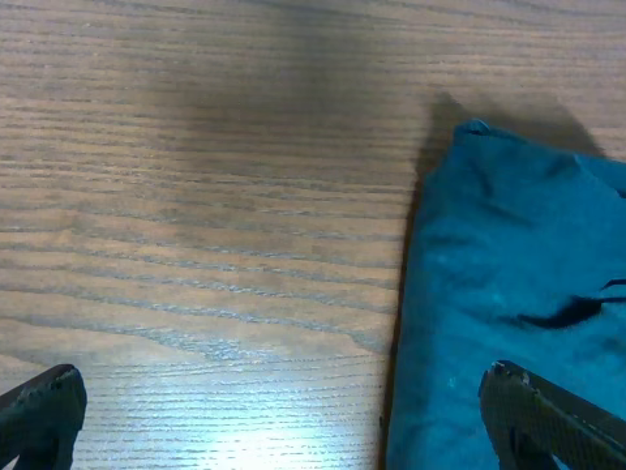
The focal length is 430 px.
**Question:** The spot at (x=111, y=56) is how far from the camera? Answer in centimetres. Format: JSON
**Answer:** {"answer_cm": 22.5}

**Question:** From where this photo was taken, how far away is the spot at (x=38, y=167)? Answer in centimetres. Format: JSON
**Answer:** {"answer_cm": 21.5}

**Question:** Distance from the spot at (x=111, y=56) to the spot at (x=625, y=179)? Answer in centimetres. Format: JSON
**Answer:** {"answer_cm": 25.6}

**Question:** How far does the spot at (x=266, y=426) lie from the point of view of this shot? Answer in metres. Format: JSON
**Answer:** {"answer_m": 0.224}

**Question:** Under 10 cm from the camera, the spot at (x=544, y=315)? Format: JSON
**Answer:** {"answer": false}

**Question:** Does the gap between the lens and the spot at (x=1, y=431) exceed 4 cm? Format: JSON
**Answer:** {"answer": true}

